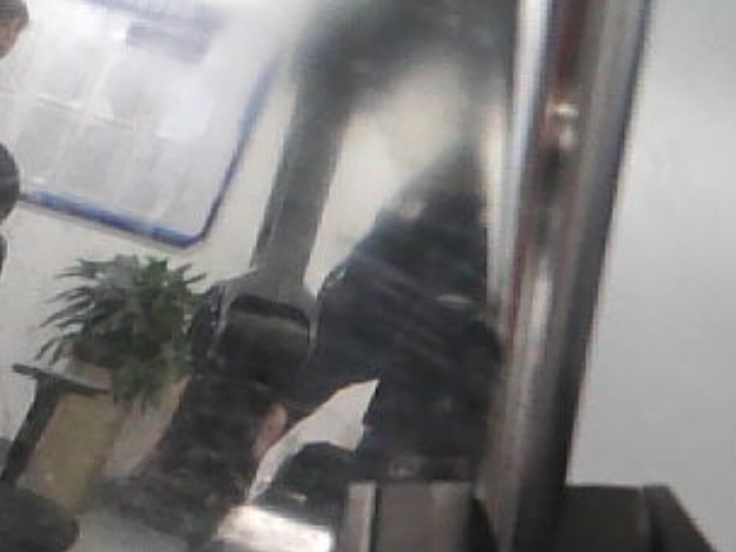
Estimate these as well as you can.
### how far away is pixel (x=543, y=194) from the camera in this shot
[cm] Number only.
15.8

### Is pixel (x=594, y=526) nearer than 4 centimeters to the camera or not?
no

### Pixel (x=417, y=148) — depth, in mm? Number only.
158

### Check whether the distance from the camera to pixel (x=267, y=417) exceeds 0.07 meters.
yes

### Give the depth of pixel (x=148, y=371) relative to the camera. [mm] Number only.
174

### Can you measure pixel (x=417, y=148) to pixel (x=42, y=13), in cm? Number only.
5.8

